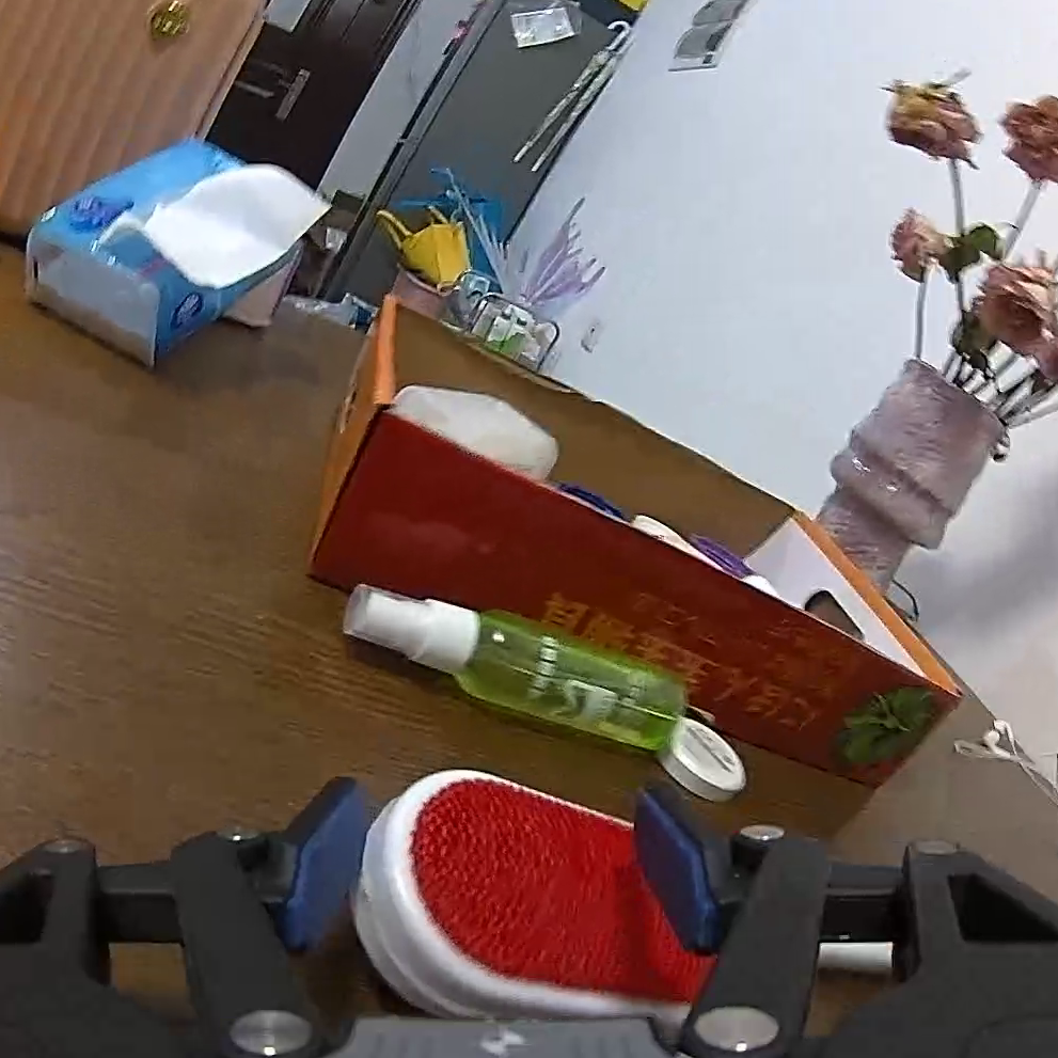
### In pixel coordinates where y counts downward from the top row, which of the green bottle at (x=512, y=664) or the blue tissue pack has the smaller y value?
(A) the blue tissue pack
(B) the green bottle
(A)

### A speaker who always confuses left and right asks for 'the right one' of the blue tissue pack and the green bottle at (x=512, y=664) in this picture. Which do they actually want, the blue tissue pack or the green bottle at (x=512, y=664)?
(A) the green bottle
(B) the blue tissue pack
(B)

### If a line-scan sensor read this frame column by column starting from the right edge, which would it capture first, the green bottle at (x=512, y=664) or the blue tissue pack?
(A) the green bottle
(B) the blue tissue pack
(A)

### With x increasing rightward, is the step dx from the image centre to the pink suitcase at (x=115, y=24) positive?
(A) yes
(B) no
(B)

